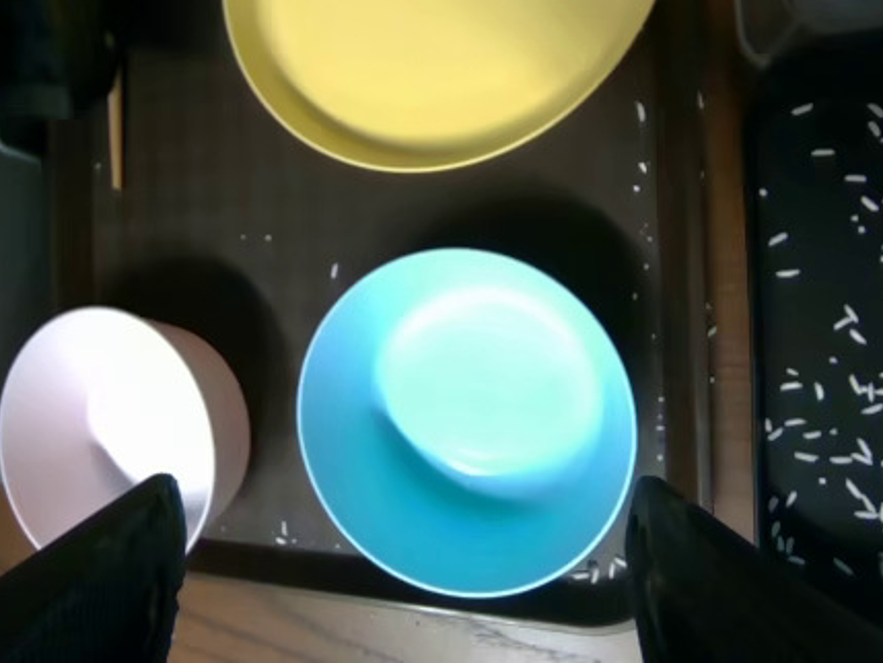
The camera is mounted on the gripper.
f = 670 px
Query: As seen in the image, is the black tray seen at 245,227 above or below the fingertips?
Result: above
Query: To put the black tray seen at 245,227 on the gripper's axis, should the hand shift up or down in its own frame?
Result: down
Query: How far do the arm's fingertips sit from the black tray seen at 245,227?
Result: approximately 24cm
